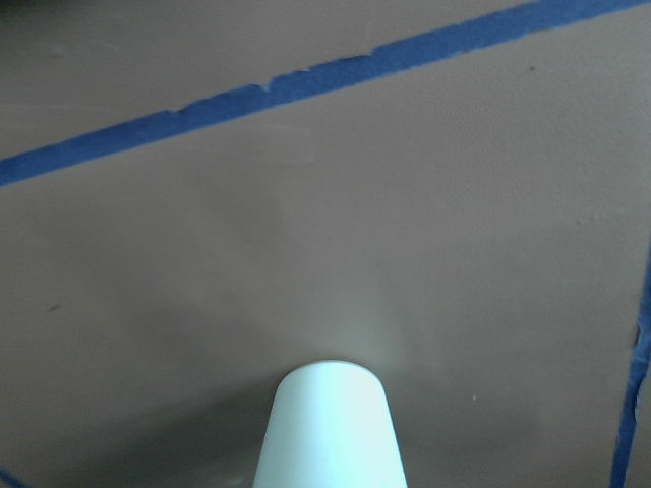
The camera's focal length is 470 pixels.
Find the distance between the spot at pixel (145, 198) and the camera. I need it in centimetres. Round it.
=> Approx. 19 centimetres.
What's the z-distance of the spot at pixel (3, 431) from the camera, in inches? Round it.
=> Approx. 12 inches.
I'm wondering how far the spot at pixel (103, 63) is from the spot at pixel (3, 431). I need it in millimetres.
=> Approx. 257 millimetres.
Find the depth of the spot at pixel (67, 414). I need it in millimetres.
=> Approx. 282 millimetres.
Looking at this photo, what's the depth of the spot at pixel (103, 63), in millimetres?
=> Approx. 161 millimetres.
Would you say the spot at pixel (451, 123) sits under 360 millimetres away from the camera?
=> Yes.
